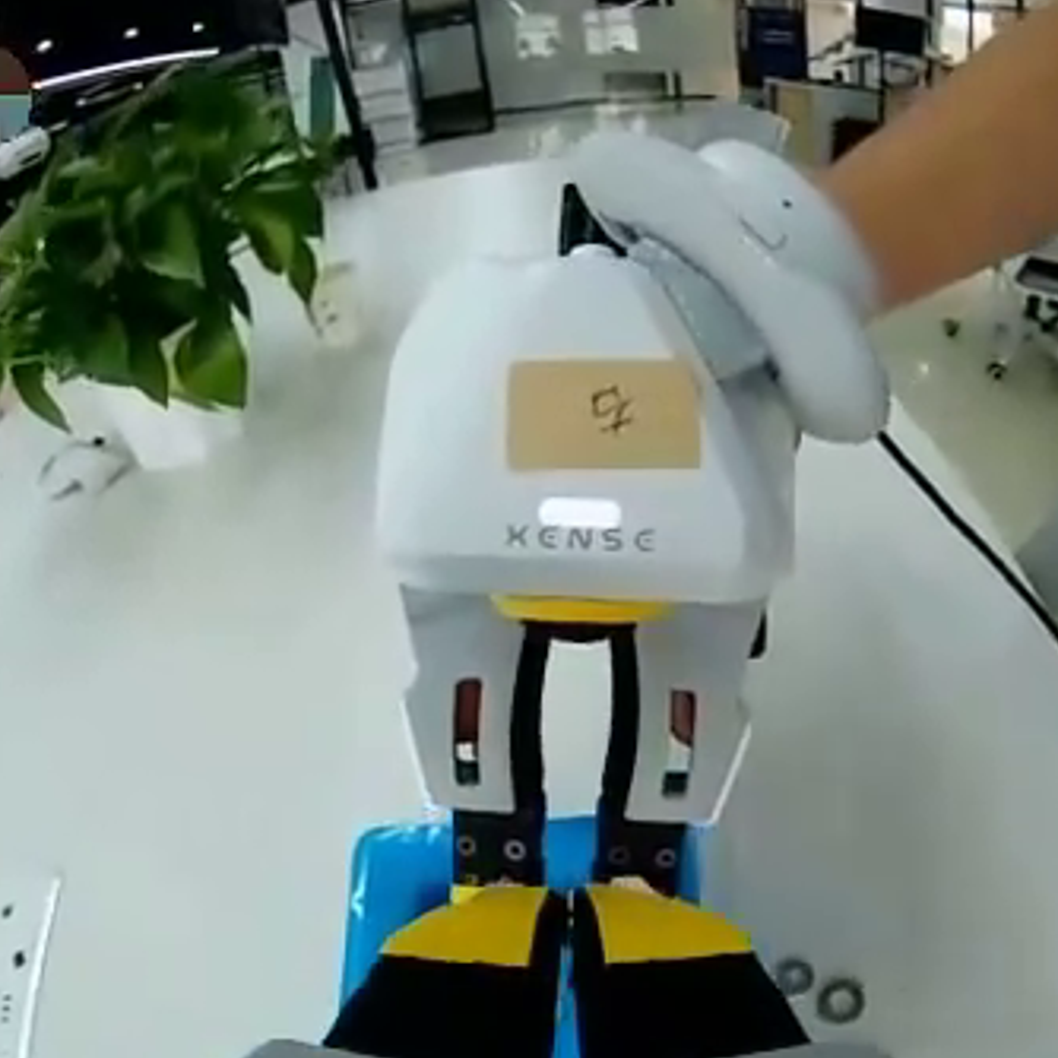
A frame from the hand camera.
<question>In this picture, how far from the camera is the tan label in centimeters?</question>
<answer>Roughly 8.6 cm.</answer>
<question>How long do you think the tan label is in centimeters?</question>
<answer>Roughly 2.5 cm.</answer>
